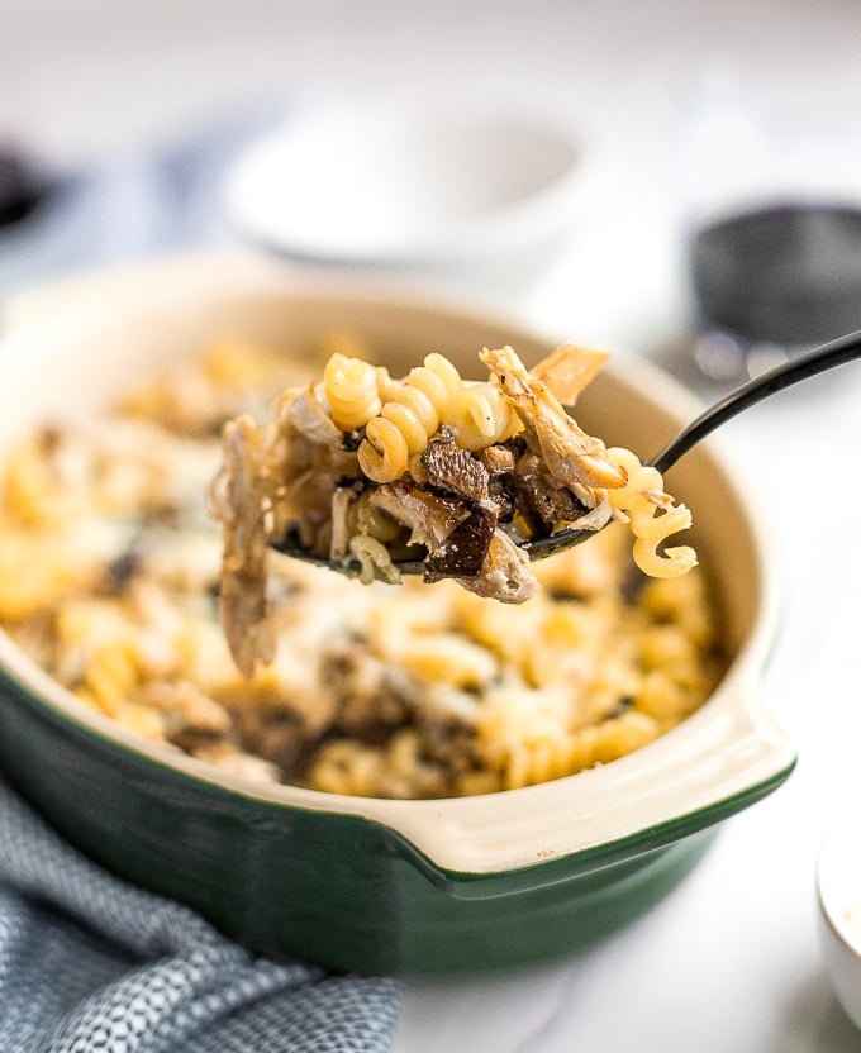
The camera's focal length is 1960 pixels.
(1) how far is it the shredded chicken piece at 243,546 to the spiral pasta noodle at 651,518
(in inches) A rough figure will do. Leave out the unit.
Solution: 4
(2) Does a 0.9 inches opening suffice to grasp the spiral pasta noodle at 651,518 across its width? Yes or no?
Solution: Yes.
